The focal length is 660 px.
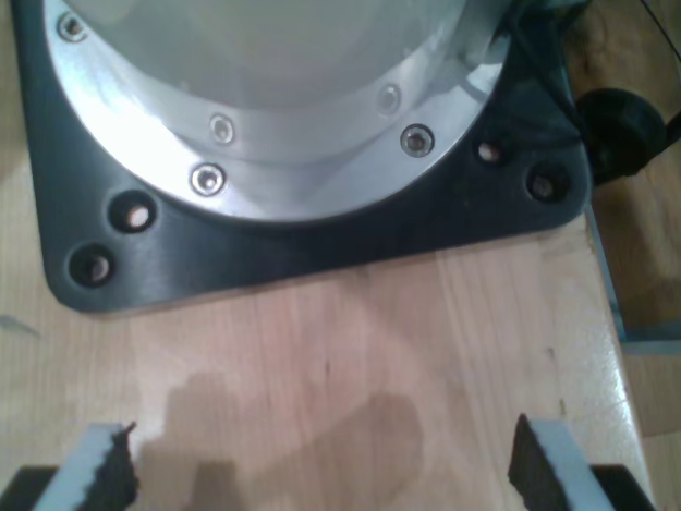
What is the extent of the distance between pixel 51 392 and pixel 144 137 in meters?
0.07

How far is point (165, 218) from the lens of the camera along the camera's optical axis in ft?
0.57

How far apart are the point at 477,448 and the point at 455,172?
0.07 meters

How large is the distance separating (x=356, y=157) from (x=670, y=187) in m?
0.80

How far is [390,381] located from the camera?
0.569 feet

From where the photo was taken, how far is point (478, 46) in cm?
16.5

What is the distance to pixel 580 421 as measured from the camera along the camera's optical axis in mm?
172

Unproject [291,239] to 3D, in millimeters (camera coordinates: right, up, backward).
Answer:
(-13, 4, -174)

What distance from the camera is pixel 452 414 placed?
17.2 cm

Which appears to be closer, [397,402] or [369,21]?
[369,21]

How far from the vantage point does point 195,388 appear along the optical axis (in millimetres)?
173

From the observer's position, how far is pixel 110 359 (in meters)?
0.17

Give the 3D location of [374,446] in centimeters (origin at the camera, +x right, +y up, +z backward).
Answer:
(0.9, -4.9, -17.1)

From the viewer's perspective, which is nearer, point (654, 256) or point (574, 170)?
point (574, 170)

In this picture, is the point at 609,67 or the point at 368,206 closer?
the point at 368,206

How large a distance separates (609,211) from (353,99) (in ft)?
2.55

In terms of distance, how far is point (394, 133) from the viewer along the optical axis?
0.546 ft

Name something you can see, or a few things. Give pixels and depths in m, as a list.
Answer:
- black base plate [317,247]: 0.174 m
